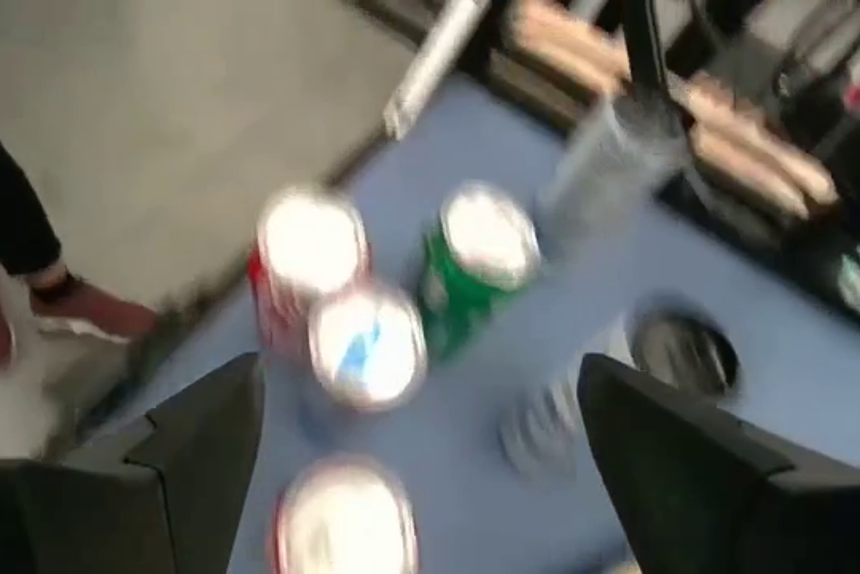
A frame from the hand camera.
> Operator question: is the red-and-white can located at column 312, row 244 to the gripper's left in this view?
yes
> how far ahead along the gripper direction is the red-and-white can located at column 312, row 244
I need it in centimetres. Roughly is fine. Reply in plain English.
About 15 centimeters along the axis.
